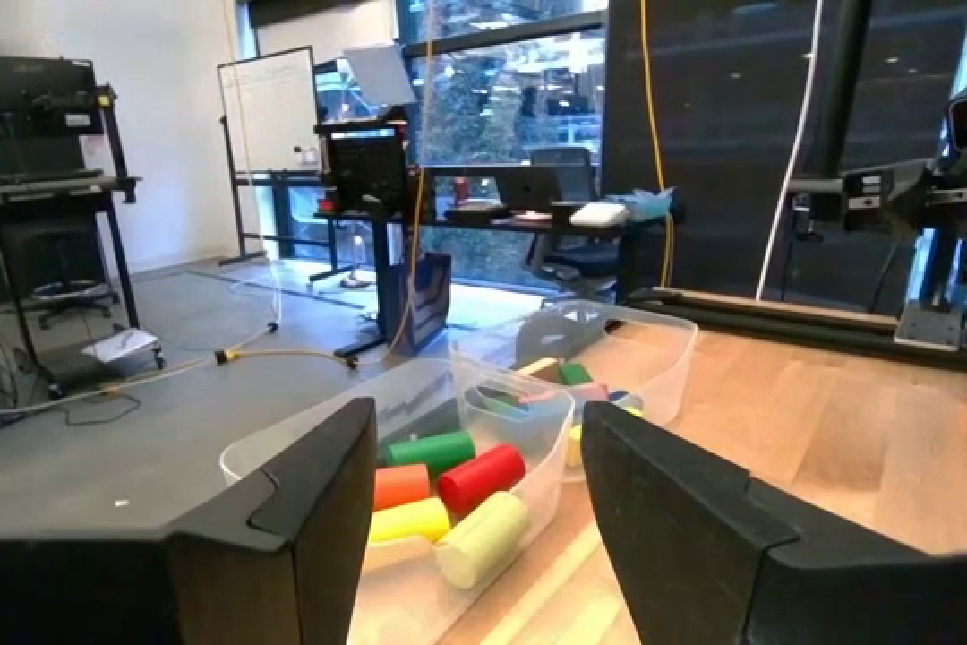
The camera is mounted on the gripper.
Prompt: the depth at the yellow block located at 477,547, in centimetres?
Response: Approximately 32.1 cm.

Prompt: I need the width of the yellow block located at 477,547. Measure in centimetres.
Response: Maybe 3.3 cm.

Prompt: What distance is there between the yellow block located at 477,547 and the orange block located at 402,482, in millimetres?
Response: It comes to 74 mm.

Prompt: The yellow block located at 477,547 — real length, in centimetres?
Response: I'd put the yellow block located at 477,547 at 6.5 cm.

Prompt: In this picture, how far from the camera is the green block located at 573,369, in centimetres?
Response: It's 57.8 cm away.

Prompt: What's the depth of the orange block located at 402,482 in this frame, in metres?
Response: Approximately 0.378 m.

